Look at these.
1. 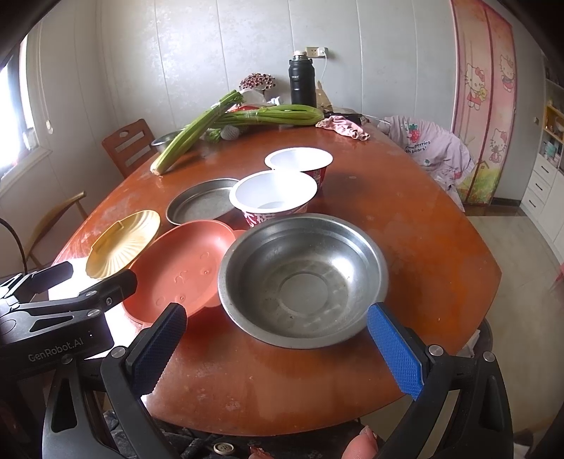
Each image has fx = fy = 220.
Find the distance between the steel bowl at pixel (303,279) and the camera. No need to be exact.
It's 0.22 metres away.
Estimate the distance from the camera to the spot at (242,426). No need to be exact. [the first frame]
The spot at (242,426) sits about 0.12 metres away.
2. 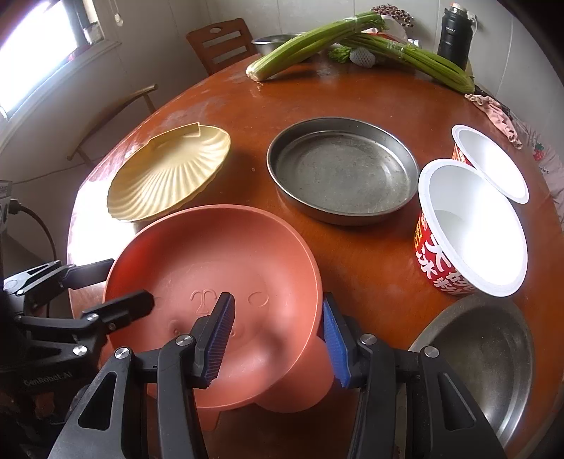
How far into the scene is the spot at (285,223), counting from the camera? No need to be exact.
I'd estimate 0.14 metres.
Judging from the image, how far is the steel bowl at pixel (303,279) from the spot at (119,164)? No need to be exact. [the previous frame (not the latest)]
They're about 1.25 metres apart.
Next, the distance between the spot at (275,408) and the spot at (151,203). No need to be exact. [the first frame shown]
My estimate is 0.43 metres.
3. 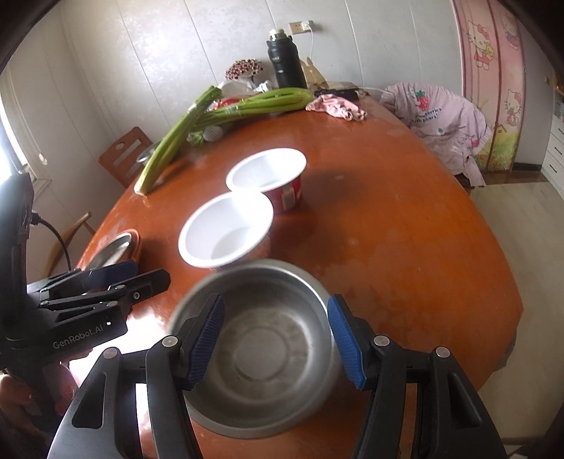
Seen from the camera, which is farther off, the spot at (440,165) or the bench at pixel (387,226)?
I'd go with the spot at (440,165).
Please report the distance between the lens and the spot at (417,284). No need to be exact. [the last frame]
The camera is 0.18 metres from the spot at (417,284).
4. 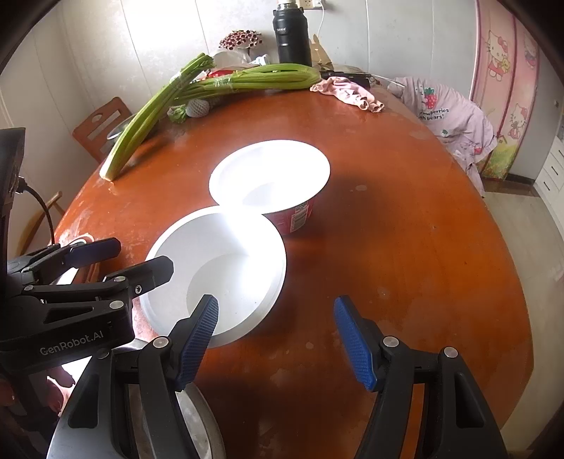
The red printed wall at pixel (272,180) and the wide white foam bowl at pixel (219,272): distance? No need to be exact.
Close to 0.12 metres.
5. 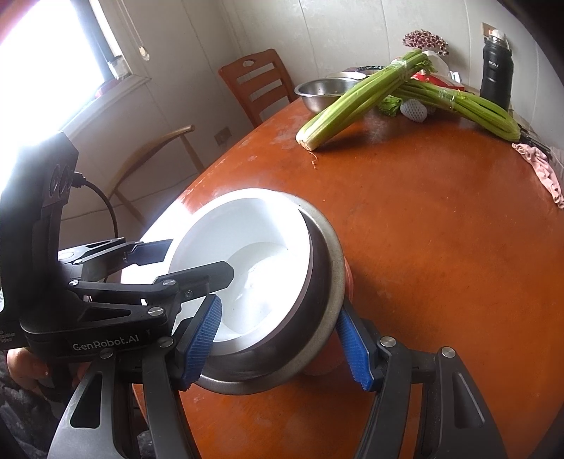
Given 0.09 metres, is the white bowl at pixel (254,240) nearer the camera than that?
No.
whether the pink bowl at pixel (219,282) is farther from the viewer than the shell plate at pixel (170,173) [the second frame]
No.
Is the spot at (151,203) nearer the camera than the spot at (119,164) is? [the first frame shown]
Yes.
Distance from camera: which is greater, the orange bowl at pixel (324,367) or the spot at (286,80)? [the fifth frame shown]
Farther: the spot at (286,80)
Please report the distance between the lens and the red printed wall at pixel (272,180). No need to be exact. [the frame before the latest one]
Somewhere near 0.24 metres.
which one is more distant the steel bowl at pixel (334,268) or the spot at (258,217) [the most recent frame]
The farther one is the spot at (258,217).
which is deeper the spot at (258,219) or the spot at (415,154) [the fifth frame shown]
The more distant is the spot at (415,154).
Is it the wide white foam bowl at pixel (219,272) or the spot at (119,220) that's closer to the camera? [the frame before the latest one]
The wide white foam bowl at pixel (219,272) is nearer the lens.
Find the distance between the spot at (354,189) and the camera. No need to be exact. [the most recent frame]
Close to 0.28 metres.
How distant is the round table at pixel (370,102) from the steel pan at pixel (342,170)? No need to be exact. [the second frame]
~0.18 metres
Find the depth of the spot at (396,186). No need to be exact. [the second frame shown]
Approximately 0.18 metres.
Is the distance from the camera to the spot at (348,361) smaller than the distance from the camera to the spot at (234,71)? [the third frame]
Yes.
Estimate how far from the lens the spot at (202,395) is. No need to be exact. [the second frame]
0.10 metres from the camera.
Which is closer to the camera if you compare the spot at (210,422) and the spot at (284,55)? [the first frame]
The spot at (210,422), by the look of it.
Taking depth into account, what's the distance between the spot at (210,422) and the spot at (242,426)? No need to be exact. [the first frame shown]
Roughly 0.03 metres in a straight line.
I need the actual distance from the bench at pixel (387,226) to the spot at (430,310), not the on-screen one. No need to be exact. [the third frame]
That's roughly 0.11 metres.
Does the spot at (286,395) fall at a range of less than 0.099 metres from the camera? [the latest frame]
No.
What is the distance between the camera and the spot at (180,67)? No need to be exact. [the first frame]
Its depth is about 0.90 metres.
